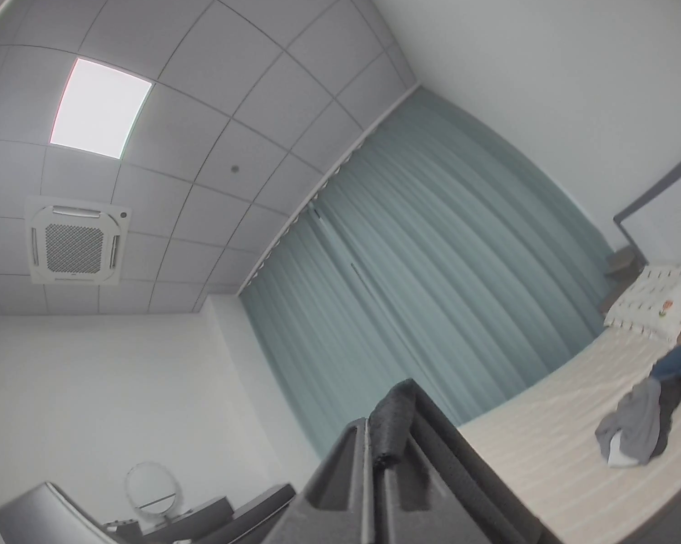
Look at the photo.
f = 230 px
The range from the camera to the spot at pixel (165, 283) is 2.33 meters.
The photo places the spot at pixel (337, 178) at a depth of 2.42 meters.
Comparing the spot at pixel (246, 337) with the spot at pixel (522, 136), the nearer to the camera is the spot at pixel (522, 136).
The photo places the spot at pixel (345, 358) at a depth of 2.11 meters.
